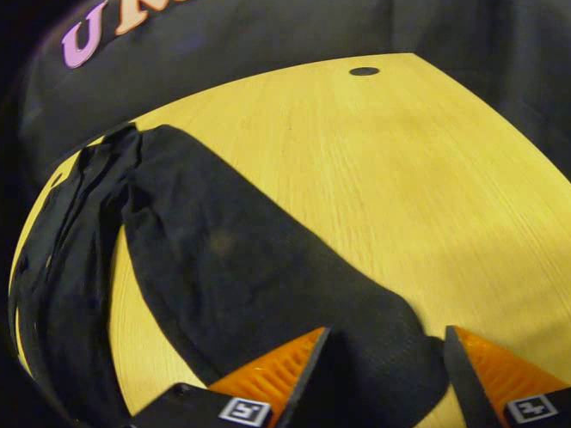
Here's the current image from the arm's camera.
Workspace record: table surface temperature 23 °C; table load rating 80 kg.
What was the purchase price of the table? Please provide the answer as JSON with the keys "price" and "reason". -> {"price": null, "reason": "The purchase price of the table cannot be determined from the photo."}
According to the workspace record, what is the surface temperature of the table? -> The recorded surface temperature of the table is 23 °C.
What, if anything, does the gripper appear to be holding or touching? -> The gripper appears to be at the end of a piece of dark fabric, although the photo does not make clear whether it is gripping it.
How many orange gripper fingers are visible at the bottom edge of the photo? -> Two orange gripper fingers are visible at the bottom edge of the photo.
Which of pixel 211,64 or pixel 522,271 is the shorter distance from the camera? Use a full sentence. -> Depth-wise, of pixel 211,64 and pixel 522,271, the nearer is pixel 522,271.
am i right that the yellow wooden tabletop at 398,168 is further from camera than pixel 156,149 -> No
